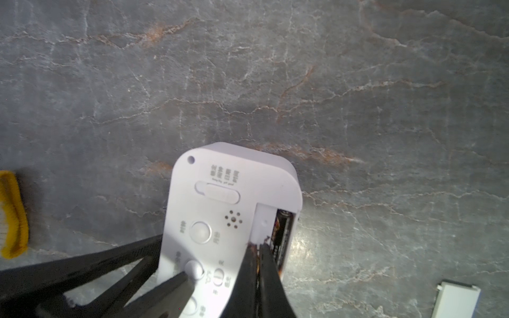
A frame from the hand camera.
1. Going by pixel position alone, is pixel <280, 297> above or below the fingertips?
below
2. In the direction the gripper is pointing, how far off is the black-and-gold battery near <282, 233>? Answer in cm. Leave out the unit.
0.7
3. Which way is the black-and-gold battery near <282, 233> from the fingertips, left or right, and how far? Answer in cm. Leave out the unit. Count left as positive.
-1.4
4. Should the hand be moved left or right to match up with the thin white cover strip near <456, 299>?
right
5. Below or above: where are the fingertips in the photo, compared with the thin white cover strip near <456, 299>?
above
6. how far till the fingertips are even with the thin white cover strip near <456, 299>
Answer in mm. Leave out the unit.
13
